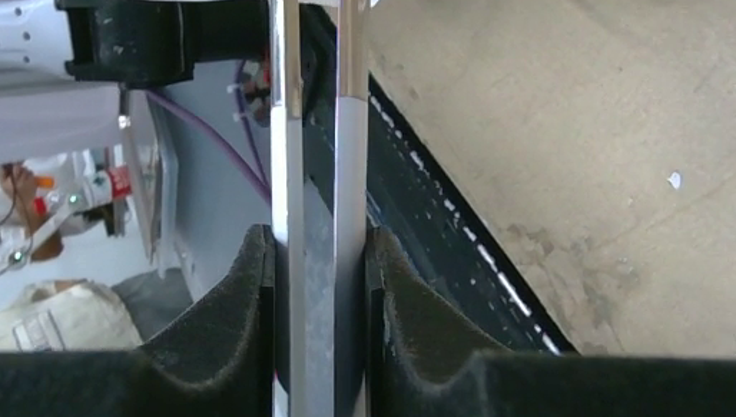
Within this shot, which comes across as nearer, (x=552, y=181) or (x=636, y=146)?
(x=636, y=146)

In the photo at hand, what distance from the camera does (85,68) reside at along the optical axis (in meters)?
0.42

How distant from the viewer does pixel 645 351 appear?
0.26m

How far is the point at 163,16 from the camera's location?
414 mm

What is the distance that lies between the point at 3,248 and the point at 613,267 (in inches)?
49.57

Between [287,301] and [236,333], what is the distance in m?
0.02

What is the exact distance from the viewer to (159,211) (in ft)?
2.76

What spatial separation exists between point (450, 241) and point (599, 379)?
31.9 cm

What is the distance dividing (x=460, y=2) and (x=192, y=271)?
694 millimetres

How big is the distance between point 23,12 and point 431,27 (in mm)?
294

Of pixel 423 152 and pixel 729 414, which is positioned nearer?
pixel 729 414

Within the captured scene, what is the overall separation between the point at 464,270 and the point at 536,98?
0.359ft

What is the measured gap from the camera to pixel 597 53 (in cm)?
24.5

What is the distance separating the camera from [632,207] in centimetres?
24.9

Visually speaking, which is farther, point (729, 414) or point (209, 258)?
point (209, 258)

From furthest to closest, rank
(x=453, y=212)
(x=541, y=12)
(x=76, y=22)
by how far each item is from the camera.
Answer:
1. (x=76, y=22)
2. (x=453, y=212)
3. (x=541, y=12)

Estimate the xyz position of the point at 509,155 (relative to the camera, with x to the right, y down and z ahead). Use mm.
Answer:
(67, -26, 302)

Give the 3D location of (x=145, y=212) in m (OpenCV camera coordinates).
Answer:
(-0.342, 0.006, 0.932)

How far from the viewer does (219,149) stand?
0.67 m

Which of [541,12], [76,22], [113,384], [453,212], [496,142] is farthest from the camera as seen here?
[76,22]

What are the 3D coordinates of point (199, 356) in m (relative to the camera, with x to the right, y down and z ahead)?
(-0.020, 0.018, 0.074)

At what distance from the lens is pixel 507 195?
30.8 cm

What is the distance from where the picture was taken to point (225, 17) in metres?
0.46
